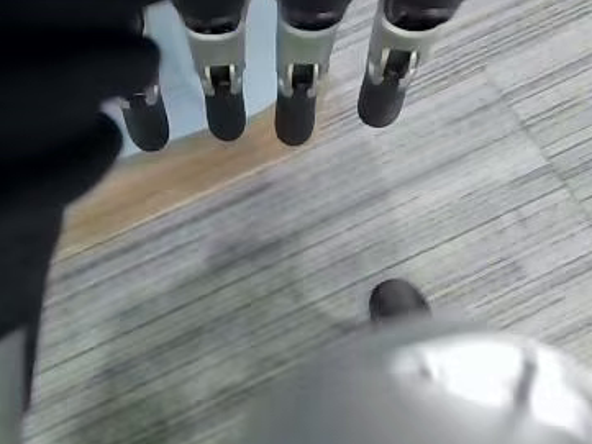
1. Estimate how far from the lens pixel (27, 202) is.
7.8cm
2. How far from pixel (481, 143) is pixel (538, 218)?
11.1cm
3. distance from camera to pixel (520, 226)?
64.9cm
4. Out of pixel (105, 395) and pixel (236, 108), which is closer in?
pixel (236, 108)
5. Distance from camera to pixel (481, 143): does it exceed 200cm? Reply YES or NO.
NO
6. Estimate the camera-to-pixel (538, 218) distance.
65.4cm
